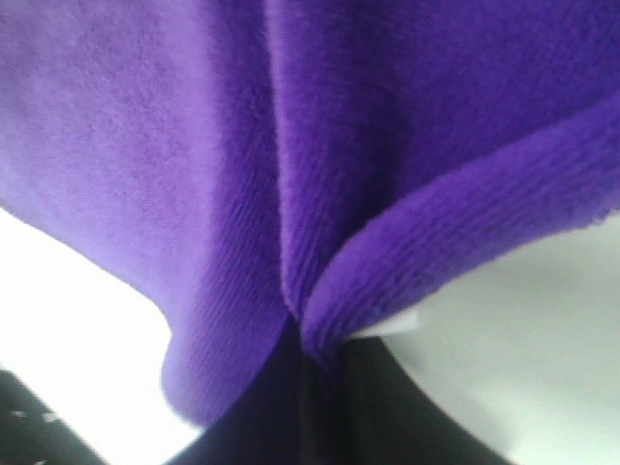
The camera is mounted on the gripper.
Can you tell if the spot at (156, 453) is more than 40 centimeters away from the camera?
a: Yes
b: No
b
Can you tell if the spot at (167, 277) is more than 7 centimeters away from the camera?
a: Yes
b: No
a
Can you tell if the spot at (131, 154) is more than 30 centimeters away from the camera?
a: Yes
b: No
b
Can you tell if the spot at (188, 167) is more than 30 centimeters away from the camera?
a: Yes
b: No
b
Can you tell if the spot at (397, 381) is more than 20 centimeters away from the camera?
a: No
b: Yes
a
